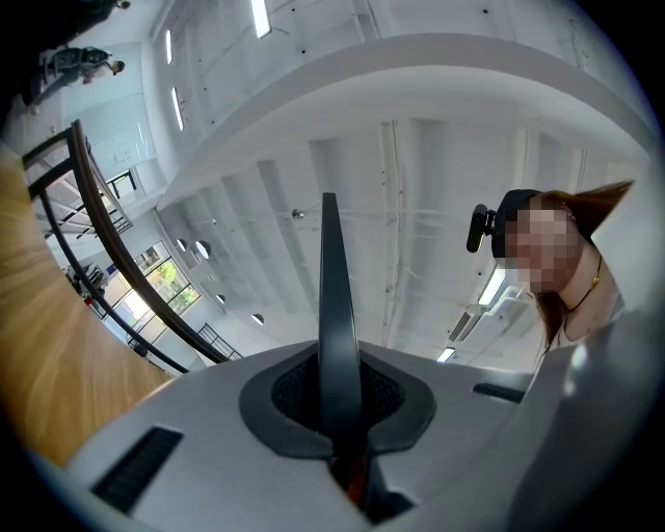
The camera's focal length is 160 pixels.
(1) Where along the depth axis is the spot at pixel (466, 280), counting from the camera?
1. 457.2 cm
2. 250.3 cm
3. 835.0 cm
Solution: 2.
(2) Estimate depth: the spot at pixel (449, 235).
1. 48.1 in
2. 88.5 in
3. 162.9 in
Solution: 2.
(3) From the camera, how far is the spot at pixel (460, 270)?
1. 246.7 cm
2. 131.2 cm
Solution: 1.
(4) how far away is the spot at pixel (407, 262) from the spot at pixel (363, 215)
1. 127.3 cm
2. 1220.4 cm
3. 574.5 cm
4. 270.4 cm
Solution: 1.
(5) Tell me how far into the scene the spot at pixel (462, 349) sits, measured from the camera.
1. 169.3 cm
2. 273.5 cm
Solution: 2.
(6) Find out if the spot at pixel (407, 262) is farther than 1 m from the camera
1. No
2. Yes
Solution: 2.
